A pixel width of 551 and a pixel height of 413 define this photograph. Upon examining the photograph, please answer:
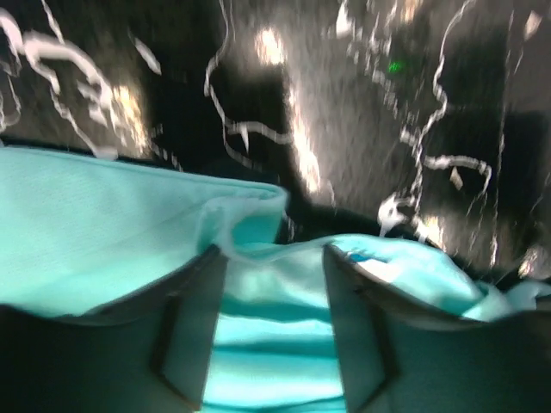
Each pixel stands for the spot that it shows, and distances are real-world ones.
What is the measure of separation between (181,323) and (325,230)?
90 millimetres

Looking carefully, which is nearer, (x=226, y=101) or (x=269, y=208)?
(x=226, y=101)

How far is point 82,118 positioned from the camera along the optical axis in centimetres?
11.5

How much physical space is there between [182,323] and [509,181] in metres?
0.166

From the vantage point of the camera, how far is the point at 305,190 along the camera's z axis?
0.478 feet

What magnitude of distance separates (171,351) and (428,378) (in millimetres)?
55

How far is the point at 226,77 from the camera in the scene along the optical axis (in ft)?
0.388

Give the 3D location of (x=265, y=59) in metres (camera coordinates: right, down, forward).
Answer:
(-0.004, -0.053, 0.118)

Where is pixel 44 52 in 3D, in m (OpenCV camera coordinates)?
(-0.073, -0.049, 0.104)

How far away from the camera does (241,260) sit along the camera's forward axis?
0.483ft

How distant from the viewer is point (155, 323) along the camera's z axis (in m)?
0.067

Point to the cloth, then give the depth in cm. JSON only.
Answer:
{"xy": [275, 344], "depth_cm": 17.5}

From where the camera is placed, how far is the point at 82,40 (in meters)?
0.105

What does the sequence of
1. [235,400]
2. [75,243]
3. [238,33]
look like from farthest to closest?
[235,400], [75,243], [238,33]

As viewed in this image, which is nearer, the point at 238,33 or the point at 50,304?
the point at 238,33

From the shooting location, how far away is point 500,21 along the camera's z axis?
4.96 inches

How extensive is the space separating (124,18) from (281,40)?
0.051 meters

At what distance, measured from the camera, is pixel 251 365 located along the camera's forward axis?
174 millimetres
